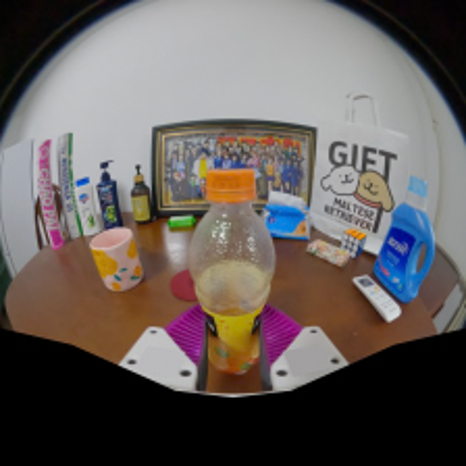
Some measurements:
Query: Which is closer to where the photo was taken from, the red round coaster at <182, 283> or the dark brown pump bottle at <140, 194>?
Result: The red round coaster is closer.
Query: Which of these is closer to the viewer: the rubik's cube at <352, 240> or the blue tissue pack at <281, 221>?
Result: That's the rubik's cube.
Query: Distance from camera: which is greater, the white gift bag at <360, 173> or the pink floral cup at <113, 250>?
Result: The farther one is the white gift bag.
